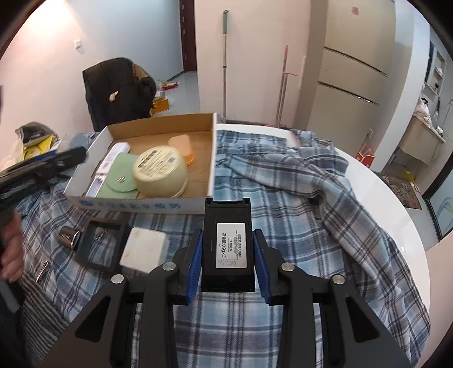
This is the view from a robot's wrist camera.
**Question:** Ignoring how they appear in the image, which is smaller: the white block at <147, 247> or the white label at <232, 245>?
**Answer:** white label

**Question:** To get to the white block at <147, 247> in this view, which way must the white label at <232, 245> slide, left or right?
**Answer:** left

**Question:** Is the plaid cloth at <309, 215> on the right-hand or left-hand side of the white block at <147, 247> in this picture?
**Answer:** right

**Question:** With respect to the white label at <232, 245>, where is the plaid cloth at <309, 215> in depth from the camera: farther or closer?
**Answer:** farther

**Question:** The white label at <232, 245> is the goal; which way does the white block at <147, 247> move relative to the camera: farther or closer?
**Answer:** closer

